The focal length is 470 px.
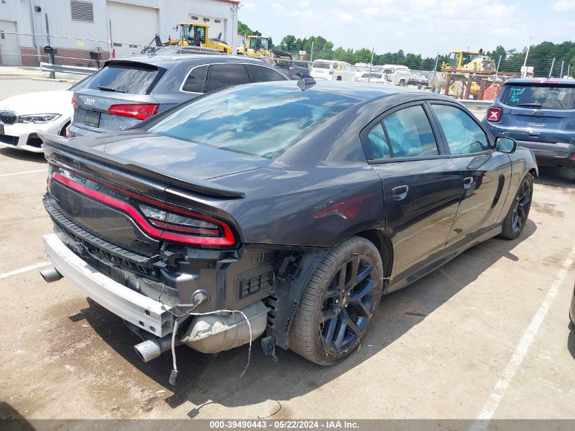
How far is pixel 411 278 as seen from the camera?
347 centimetres

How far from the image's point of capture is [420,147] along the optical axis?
3348 mm

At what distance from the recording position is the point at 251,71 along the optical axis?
7027 millimetres

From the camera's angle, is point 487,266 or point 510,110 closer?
point 487,266

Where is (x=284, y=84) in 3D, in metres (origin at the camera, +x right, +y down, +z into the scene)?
(-0.03, -1.01, 3.62)

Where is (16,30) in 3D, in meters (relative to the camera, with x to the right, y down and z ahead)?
(-17.37, -11.87, 30.02)

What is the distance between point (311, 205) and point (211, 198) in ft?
1.84

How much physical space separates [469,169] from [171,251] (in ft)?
8.31

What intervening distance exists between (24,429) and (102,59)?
32488mm

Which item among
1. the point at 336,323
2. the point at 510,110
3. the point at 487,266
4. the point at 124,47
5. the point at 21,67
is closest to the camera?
the point at 336,323

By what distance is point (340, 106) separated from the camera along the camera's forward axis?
303 cm

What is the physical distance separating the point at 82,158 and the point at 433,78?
24361 mm

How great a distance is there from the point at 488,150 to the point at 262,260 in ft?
9.26

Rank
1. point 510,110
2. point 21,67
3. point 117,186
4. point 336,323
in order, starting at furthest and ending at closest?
point 21,67
point 510,110
point 336,323
point 117,186

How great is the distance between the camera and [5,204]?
5.29m

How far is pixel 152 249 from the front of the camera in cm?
221

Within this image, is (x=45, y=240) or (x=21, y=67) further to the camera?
(x=21, y=67)

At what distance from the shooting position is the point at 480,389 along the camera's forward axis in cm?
277

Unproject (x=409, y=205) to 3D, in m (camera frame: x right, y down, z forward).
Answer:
(0.79, -0.07, 3.04)

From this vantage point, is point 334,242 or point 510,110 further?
point 510,110

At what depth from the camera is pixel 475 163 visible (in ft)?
12.4

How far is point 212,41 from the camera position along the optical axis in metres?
30.6

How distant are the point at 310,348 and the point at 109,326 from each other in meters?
1.40
